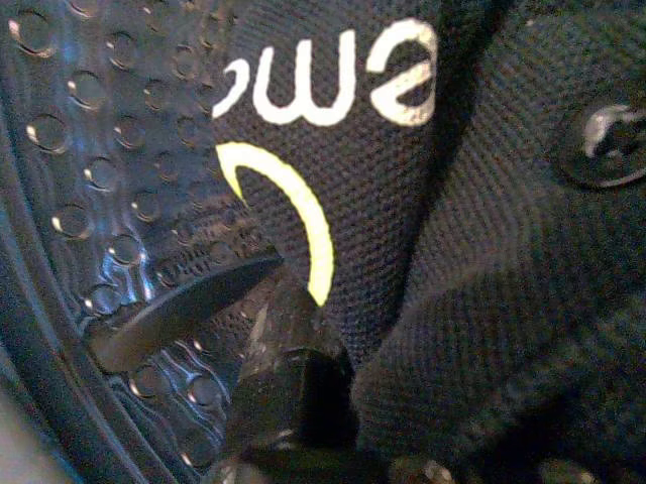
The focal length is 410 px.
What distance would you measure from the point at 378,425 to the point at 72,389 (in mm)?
225

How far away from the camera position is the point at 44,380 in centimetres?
21.1

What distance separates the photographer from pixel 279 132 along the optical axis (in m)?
0.059

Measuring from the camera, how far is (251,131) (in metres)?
0.061

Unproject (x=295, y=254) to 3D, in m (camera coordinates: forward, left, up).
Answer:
(0.058, 0.003, -0.003)

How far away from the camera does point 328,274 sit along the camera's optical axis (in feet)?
0.189

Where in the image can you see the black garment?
(454, 201)

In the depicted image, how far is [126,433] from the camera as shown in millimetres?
238

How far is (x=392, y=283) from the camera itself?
0.057 metres

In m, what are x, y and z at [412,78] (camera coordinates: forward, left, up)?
(0.053, -0.013, 0.020)

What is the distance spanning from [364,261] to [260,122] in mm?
25

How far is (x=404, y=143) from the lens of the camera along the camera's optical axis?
53mm

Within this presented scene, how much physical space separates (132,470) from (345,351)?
227 millimetres

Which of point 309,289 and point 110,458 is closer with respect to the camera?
point 309,289

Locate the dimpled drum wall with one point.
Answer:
(92, 150)

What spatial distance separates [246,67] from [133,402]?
25.5 cm

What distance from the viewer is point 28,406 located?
19.6 centimetres

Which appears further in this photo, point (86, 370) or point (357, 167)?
point (86, 370)

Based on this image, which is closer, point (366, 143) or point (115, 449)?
point (366, 143)
